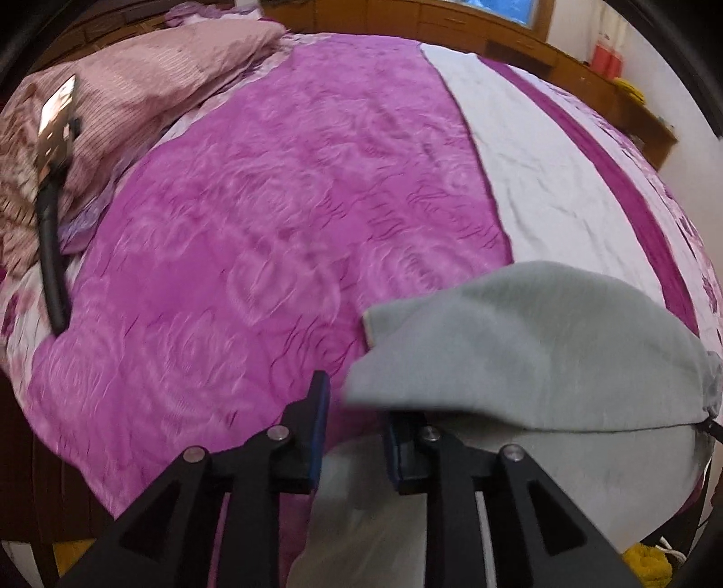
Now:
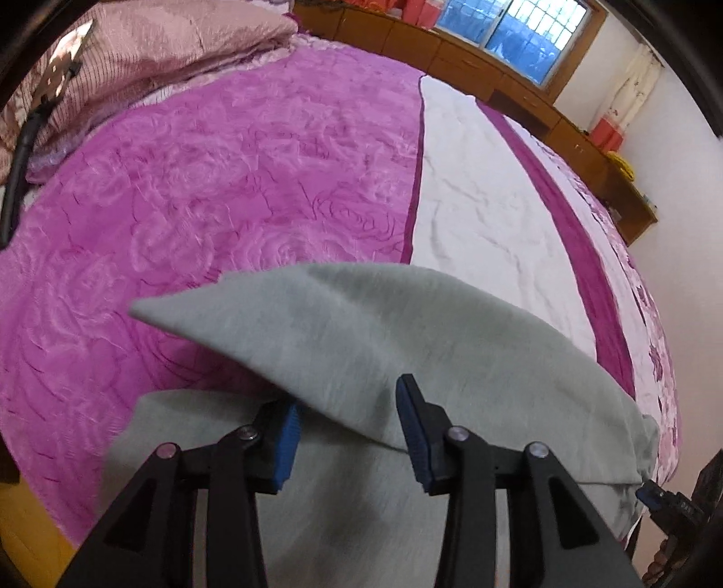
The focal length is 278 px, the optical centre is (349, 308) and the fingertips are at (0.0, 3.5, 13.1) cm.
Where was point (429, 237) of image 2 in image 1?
[515, 221]
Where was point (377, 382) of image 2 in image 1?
[535, 381]
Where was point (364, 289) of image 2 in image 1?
[506, 297]
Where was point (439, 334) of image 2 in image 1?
[561, 319]
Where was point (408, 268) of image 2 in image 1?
[530, 267]
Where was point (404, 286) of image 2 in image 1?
[533, 286]
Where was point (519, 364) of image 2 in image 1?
[617, 330]
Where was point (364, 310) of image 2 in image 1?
[511, 317]
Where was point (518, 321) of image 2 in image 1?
[612, 290]
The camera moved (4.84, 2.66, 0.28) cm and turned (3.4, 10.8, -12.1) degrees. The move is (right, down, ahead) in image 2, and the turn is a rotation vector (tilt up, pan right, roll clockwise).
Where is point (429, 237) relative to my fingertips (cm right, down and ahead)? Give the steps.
Match in image 1: (515, 221)
Lens distortion: too large to triangulate
Depth by eye: about 23.5 cm
Right of the camera: about 7.2 cm
Down from the camera: about -6.3 cm
Offset = (right, down, depth) - fingertips = (7.2, -6.3, 23.5) - (0.0, 3.5, 13.1) = (7.2, -9.8, 10.4) cm
Would closing now pinch that exact spot? no
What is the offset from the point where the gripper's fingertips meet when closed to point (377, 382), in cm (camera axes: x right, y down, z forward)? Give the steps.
Match in image 1: (535, 381)
Lens distortion: too large to triangulate
Depth by eye: about 12.9 cm
Right of the camera = (x - centre x) * depth / focal length = (377 - 349) * 12.9 / 278 = 1.3 cm
Down from the camera = (y - centre y) * depth / focal length = (382 - 308) * 12.9 / 278 = 3.4 cm
Offset = (right, down, depth) - fingertips = (1.3, 3.4, 12.9) - (0.0, 3.5, 13.1) = (1.3, -0.1, -0.2) cm
Would closing now pinch that exact spot? yes
